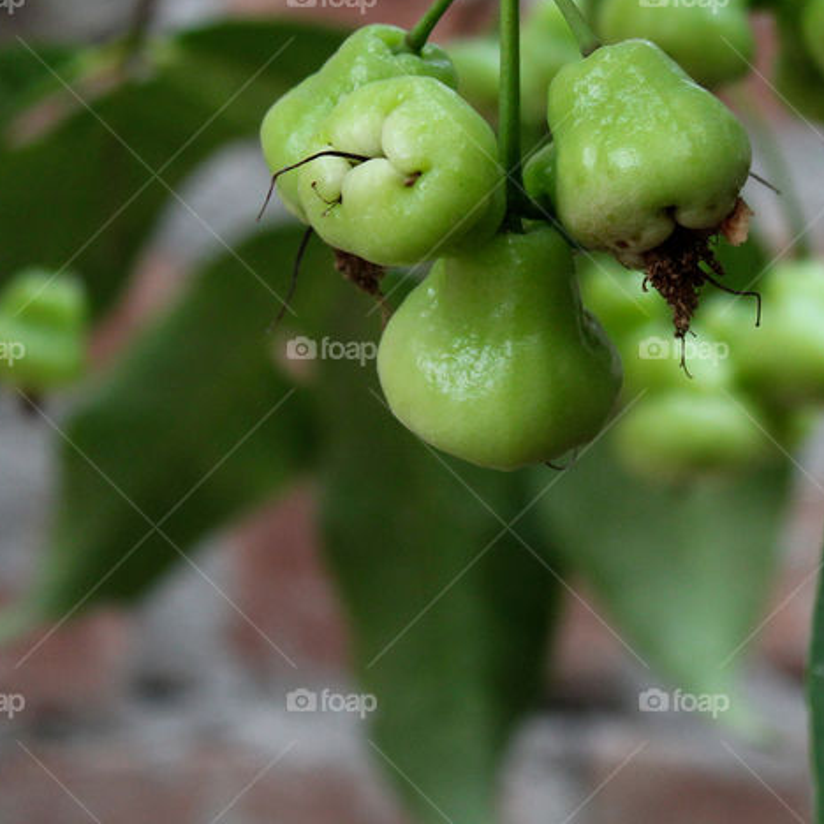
(1) What's the minimum gripper opening that fits around the green fruit at (500, 354)? Report lengths in cm.
Solution: 3.1 cm
(2) Find the depth of the green fruit at (500, 354). Report lengths in cm.
Solution: 34.7 cm
